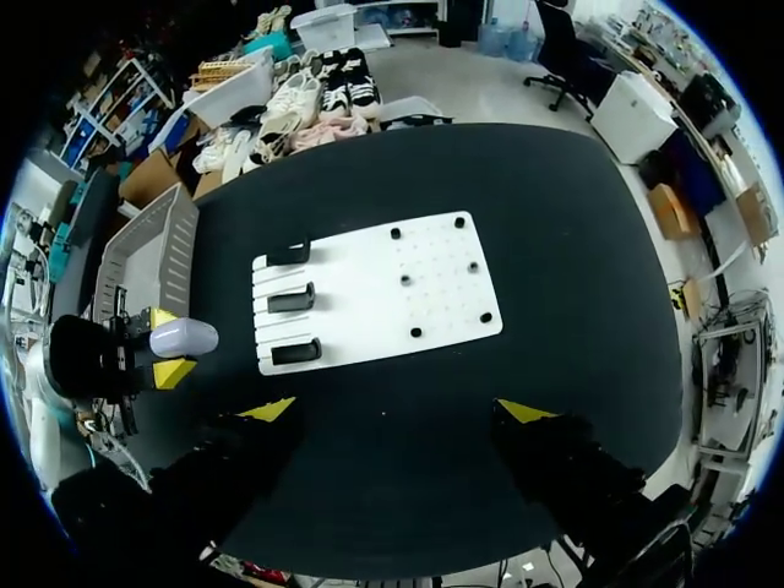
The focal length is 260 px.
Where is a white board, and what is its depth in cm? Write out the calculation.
Position in the image: (365, 311)
Opposite edges: (358, 230), (383, 358)
Size in pixels = sqrt((383 - 358)^2 + (358 - 230)^2) = 130 px
True size ≈ 15.9 cm
Depth = focal length * true size / size in pixels = 260 * 15.9 / 130 = 31.8 cm
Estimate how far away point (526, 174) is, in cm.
32.7
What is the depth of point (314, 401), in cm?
28.4
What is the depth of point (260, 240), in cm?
33.2
